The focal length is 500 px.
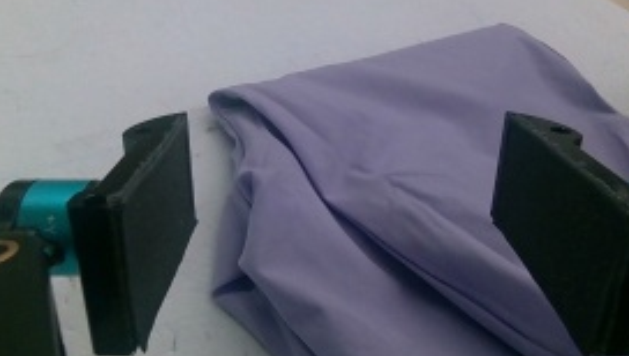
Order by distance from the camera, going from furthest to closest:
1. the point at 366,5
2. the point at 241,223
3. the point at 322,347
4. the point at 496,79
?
the point at 366,5, the point at 496,79, the point at 241,223, the point at 322,347

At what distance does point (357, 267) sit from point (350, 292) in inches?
0.46

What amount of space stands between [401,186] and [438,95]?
69 mm

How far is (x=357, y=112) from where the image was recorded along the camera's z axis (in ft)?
0.71

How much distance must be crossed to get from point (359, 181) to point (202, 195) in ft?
0.19

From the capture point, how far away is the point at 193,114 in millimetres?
204

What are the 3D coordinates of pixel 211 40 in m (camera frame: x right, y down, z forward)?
(-0.051, -0.068, 0.242)

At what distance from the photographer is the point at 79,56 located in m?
0.21

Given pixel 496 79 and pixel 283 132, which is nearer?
pixel 283 132

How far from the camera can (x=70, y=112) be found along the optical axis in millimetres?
186

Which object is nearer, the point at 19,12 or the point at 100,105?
the point at 100,105

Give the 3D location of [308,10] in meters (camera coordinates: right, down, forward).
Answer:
(-0.003, -0.098, 0.288)

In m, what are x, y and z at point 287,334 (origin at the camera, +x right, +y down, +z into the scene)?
(-0.008, 0.044, 0.146)

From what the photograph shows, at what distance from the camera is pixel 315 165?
7.41 inches

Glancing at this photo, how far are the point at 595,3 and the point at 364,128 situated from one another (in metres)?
0.34

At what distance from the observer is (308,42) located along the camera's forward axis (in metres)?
0.26

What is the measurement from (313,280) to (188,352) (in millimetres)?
40

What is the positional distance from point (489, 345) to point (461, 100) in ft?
0.38

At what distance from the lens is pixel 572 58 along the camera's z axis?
1.113 feet

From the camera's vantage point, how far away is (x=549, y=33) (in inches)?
14.16

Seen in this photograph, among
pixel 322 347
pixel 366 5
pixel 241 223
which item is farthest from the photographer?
pixel 366 5

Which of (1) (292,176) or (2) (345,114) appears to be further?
(2) (345,114)

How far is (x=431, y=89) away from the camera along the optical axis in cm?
23.5
